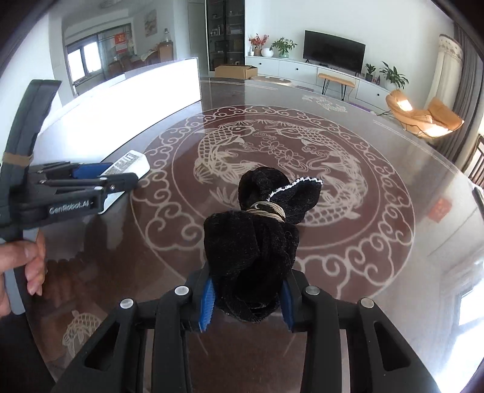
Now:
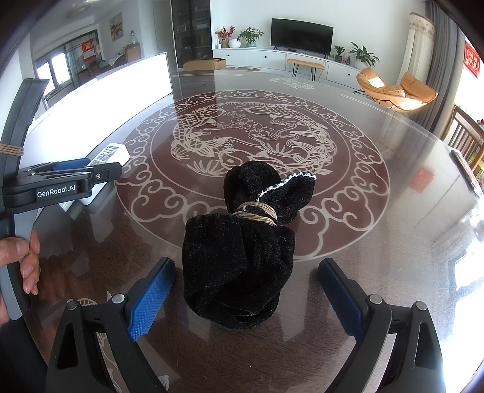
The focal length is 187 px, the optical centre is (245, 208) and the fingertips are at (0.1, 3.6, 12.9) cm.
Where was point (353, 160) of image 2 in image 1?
[382, 202]
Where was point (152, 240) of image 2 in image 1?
[164, 269]
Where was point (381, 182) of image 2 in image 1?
[406, 228]
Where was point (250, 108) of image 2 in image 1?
[281, 129]
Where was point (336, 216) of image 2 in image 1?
[358, 268]
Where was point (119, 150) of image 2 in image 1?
[138, 160]
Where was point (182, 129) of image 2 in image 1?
[208, 145]
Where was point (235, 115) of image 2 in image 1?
[265, 136]
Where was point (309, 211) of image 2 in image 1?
[332, 261]
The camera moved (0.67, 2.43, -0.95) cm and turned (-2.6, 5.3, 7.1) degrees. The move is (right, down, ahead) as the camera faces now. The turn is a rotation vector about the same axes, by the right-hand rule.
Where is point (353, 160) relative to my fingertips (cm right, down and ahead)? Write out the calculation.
In image 1: (382, 202)
Lens distortion: too large to triangulate
Depth by eye ≈ 18.9 cm
Right of the camera ≈ 12.9 cm
Down from the camera ≈ -5.7 cm
From the fingertips = (right, down, depth) - fingertips = (12.9, -5.7, 18.9) - (0.1, 3.6, 12.9) = (12.8, -9.3, 6.0) cm
Would the fingertips close on that exact spot? no
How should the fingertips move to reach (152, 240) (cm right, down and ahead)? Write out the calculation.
In image 1: (164, 269)
Lens distortion: too large to triangulate
Depth by eye ≈ 12.9 cm
Right of the camera ≈ -7.1 cm
Down from the camera ≈ 2.5 cm
From the fingertips = (right, down, depth) - fingertips = (-7.1, 2.5, 12.9) - (0.1, 3.6, 12.9) = (-7.2, -1.1, 0.0) cm
Would the fingertips close on that exact spot? no
